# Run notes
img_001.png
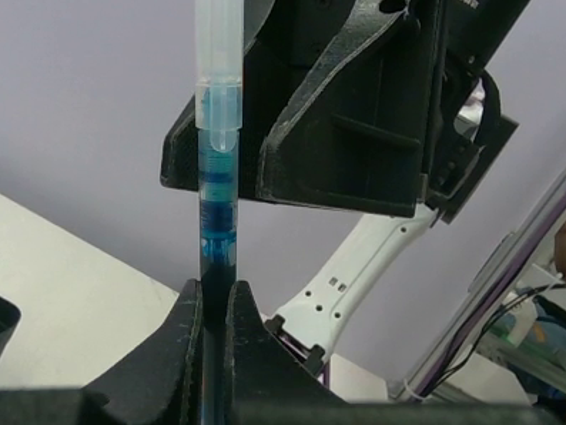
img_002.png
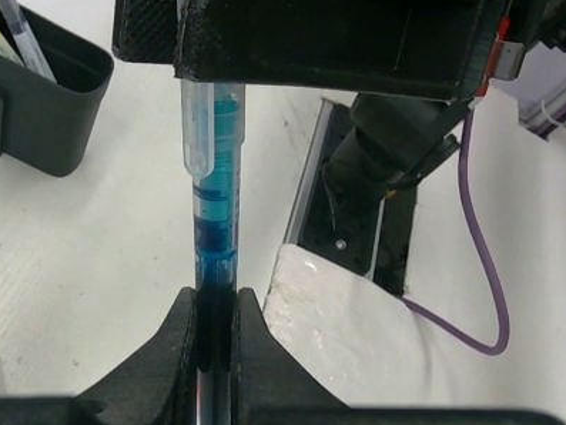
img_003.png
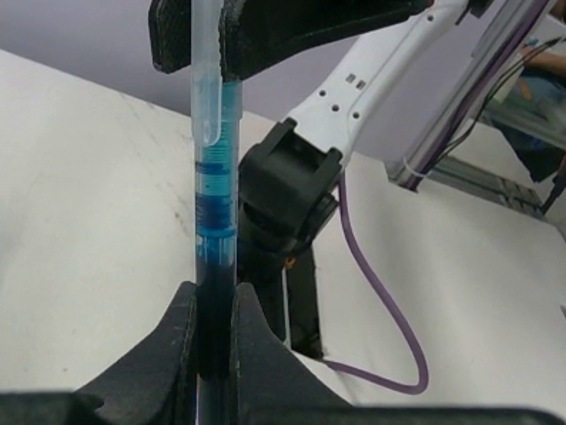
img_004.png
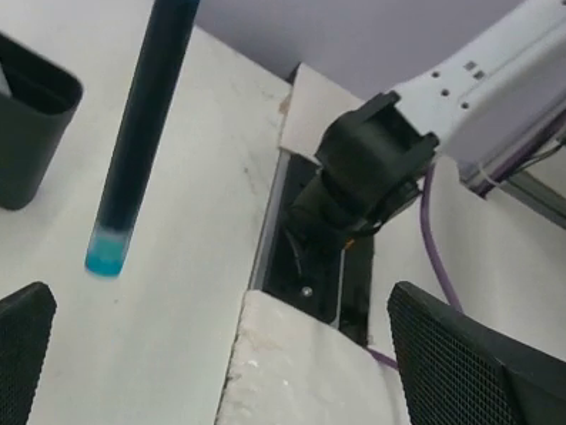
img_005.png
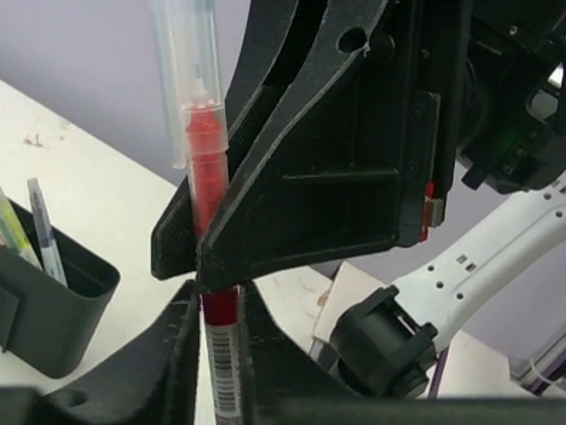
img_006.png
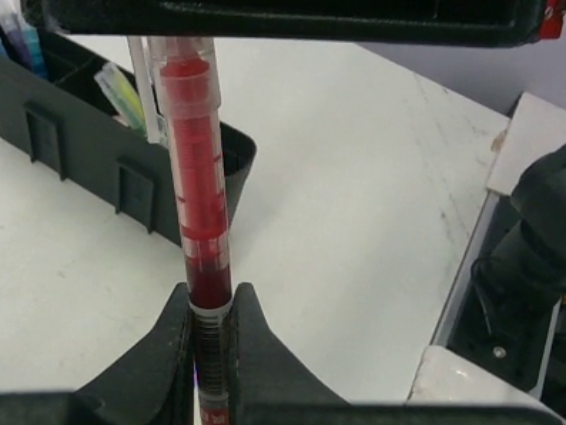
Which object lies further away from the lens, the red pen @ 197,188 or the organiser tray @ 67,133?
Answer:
The organiser tray.
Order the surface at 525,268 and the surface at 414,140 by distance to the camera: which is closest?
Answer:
The surface at 525,268.
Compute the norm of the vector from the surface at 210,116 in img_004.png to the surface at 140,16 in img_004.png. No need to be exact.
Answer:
164 millimeters.
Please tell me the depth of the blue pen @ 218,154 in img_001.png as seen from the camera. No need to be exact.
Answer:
126 millimeters.
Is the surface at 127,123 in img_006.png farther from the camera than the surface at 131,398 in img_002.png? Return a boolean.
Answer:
True
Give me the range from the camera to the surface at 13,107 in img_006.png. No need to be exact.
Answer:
438 millimeters.
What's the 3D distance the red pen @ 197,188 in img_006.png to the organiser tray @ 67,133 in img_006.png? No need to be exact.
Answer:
354 millimeters.
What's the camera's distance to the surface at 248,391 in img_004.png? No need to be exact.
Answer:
398 millimeters.
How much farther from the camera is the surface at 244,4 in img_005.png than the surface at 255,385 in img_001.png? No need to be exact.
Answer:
649 millimeters.
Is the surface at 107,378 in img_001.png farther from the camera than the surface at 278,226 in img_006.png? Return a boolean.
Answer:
False
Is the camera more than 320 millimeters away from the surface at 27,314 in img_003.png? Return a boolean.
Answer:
True
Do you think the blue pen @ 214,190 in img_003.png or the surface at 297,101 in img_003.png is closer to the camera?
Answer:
The blue pen @ 214,190 in img_003.png.
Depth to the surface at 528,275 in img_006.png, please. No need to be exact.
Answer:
437 millimeters.
